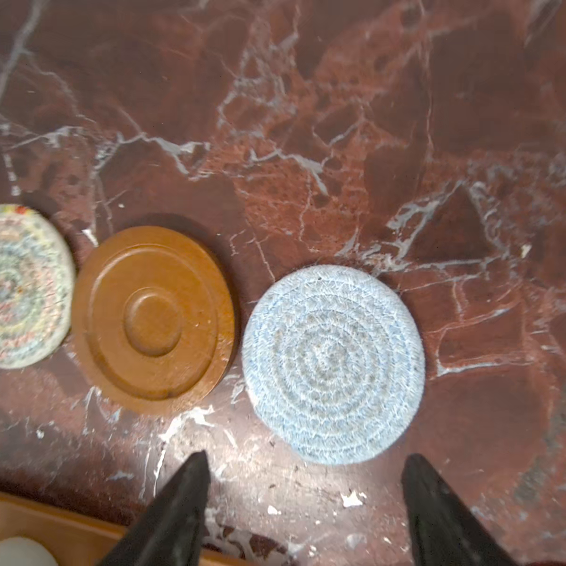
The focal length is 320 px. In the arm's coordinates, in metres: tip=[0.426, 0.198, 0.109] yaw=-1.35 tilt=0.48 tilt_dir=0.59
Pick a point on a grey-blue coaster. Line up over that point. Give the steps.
Grey-blue coaster: at (333, 364)
Spot straight below the gripper: (326, 374)
Error right in the image ≈ 0.004 m
Error up in the image ≈ 0.006 m
Image right, in the arm's axes = (cos(yaw), sin(yaw)) = (cos(-1.35), sin(-1.35)) = (0.219, -0.976)
Image up, in the arm's axes = (-sin(yaw), cos(yaw)) = (0.976, 0.219)
Move = error right × image right + error up × image up = 0.004 × (0.219, -0.976) + 0.006 × (0.976, 0.219) = (0.007, -0.003) m
Goal = tip + move = (0.426, 0.198) + (0.007, -0.003) = (0.433, 0.195) m
Distance to move = √(0.007² + (-0.003)²) = 0.008 m
Lined up already (within 0.02 m)? 0.008 < 0.02, so yes
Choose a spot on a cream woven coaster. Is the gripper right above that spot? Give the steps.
Cream woven coaster: at (4, 287)
Spot straight below the gripper: (326, 374)
Error right in the image ≈ -0.218 m
Error up in the image ≈ 0.048 m
Image right, in the arm's axes = (cos(yaw), sin(yaw)) = (cos(-1.35), sin(-1.35)) = (0.219, -0.976)
Image up, in the arm's axes = (-sin(yaw), cos(yaw)) = (0.976, 0.219)
Move = error right × image right + error up × image up = -0.218 × (0.219, -0.976) + 0.048 × (0.976, 0.219) = (-0.001, 0.223) m
Goal = tip + move = (0.426, 0.198) + (-0.001, 0.223) = (0.425, 0.421) m
Distance to move = √((-0.001)² + 0.223²) = 0.223 m
Lined up (within 0.02 m)? 0.223 ≥ 0.02, so no
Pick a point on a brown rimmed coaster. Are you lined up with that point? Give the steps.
Brown rimmed coaster: at (152, 319)
Spot straight below the gripper: (326, 374)
Error right in the image ≈ -0.109 m
Error up in the image ≈ 0.029 m
Image right, in the arm's axes = (cos(yaw), sin(yaw)) = (cos(-1.35), sin(-1.35)) = (0.219, -0.976)
Image up, in the arm's axes = (-sin(yaw), cos(yaw)) = (0.976, 0.219)
Move = error right × image right + error up × image up = -0.109 × (0.219, -0.976) + 0.029 × (0.976, 0.219) = (0.004, 0.113) m
Goal = tip + move = (0.426, 0.198) + (0.004, 0.113) = (0.430, 0.311) m
Distance to move = √(0.004² + 0.113²) = 0.113 m
Lined up (within 0.02 m)? 0.113 ≥ 0.02, so no
